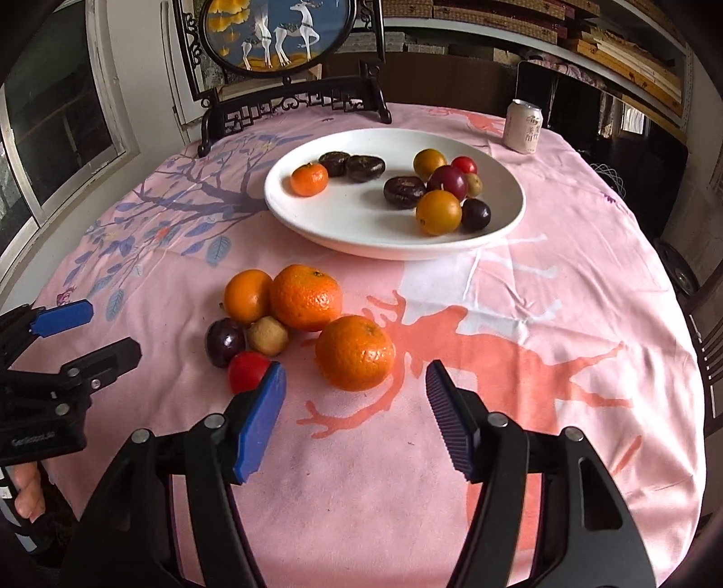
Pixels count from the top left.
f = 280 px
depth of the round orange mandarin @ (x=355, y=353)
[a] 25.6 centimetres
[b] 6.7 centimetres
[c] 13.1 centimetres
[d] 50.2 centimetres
c
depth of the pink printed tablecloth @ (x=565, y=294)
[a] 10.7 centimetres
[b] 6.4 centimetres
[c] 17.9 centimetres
c
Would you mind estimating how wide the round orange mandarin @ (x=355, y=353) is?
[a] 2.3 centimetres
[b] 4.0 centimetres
b
